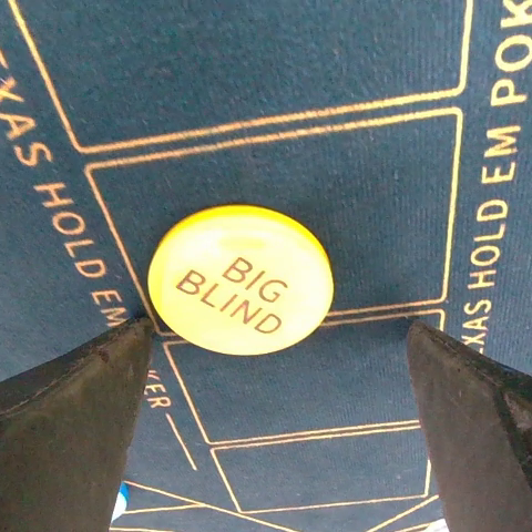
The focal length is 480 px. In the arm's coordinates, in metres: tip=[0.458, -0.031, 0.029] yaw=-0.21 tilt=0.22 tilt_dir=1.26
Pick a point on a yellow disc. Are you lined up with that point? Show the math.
Yellow disc: pixel (242, 288)
Spot straight below the gripper: (276, 327)
Offset right in the image ~ -0.009 m
Offset up in the image ~ 0.023 m
Image right, in the arm's axes = (cos(yaw), sin(yaw)) = (cos(-0.21), sin(-0.21)) = (0.978, -0.208)
Image up, in the arm's axes = (-sin(yaw), cos(yaw)) = (0.208, 0.978)
Move = offset right * image right + offset up * image up = -0.009 * (0.978, -0.208) + 0.023 * (0.208, 0.978) = (-0.004, 0.024) m
Goal = tip + move = (0.458, -0.031) + (-0.004, 0.024) = (0.454, -0.007) m
Length of the move = sqrt((-0.004)**2 + 0.024**2) = 0.024 m
Lined up (within 0.02 m)? 0.024 >= 0.02, so no
